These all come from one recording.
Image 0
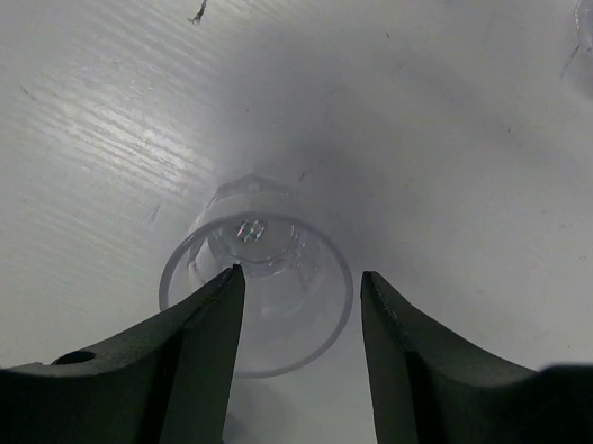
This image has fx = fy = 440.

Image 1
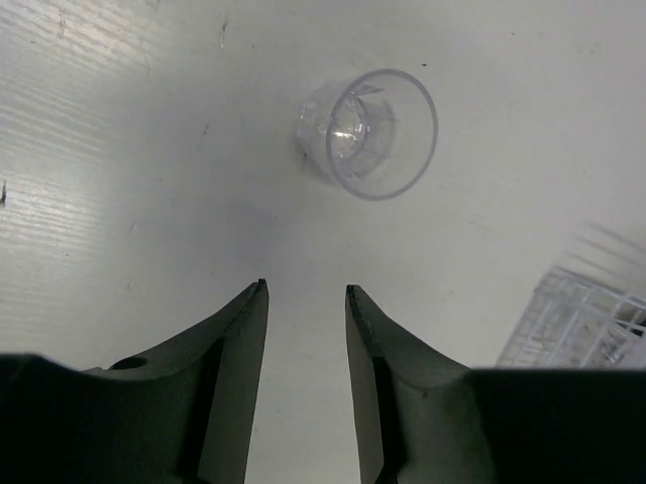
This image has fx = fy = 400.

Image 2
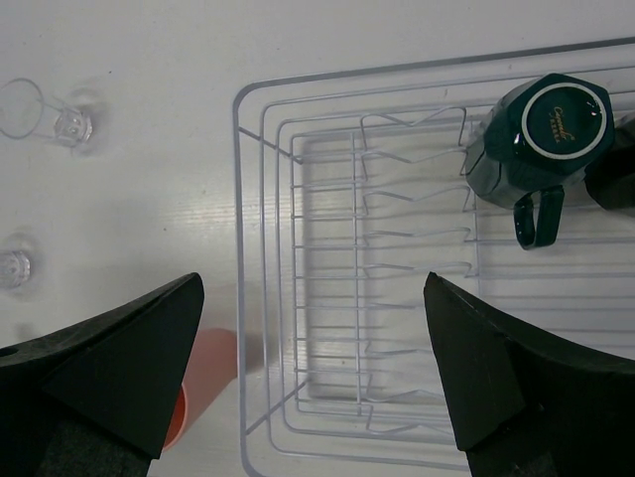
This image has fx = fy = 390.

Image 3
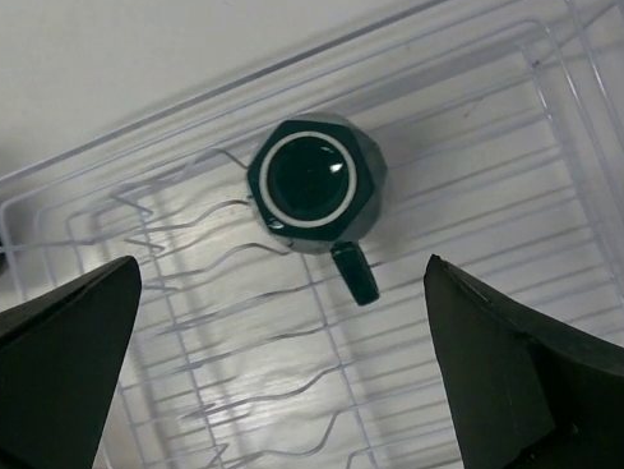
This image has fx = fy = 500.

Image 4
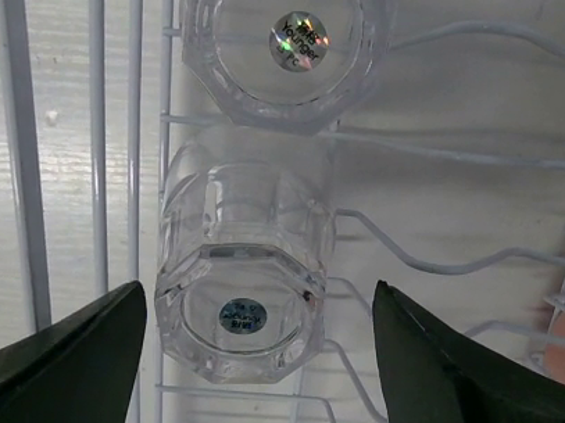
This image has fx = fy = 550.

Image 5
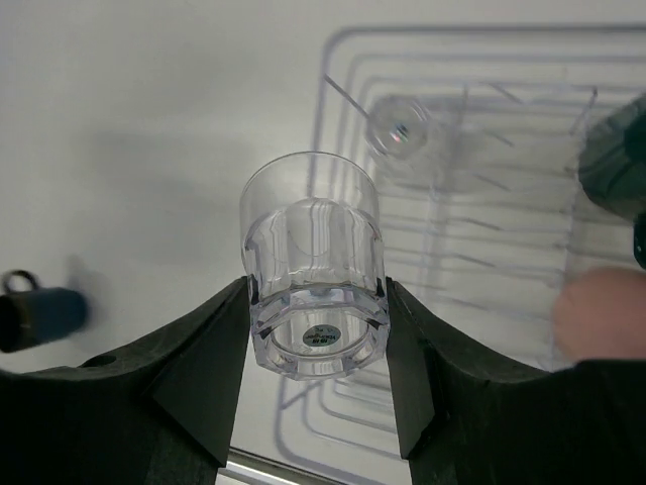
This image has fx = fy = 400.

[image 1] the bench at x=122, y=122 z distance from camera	212 millimetres
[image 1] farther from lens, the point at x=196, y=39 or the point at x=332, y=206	The point at x=332, y=206
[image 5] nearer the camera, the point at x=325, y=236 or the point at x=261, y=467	The point at x=325, y=236
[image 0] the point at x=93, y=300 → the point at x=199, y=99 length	112 millimetres
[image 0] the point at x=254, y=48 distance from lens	185 millimetres
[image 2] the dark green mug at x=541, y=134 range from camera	236 millimetres
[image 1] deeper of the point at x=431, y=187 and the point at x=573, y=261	The point at x=573, y=261
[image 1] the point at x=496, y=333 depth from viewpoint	401 millimetres
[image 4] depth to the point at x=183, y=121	201 millimetres
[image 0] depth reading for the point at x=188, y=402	91 millimetres
